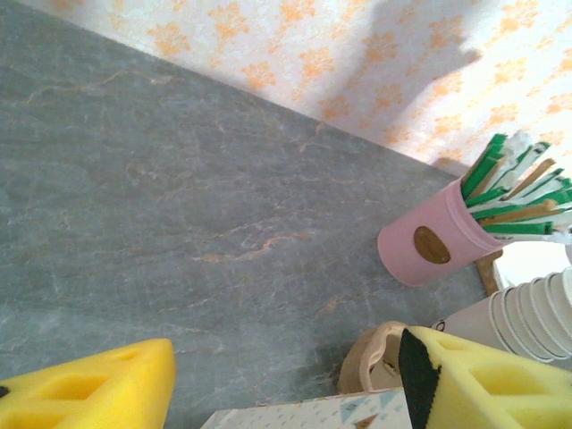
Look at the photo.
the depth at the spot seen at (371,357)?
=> 35.1 cm.
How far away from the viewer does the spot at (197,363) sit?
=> 34.6 cm.
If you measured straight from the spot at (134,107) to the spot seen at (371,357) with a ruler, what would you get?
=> 41.9 cm.
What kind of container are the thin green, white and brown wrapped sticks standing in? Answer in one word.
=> Cup
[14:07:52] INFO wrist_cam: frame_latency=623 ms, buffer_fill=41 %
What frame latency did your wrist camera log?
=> 623 ms
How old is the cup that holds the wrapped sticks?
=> Can't tell from the photo.
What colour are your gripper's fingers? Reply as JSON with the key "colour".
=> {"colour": "yellow"}
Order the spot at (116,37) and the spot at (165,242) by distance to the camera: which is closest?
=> The spot at (165,242).
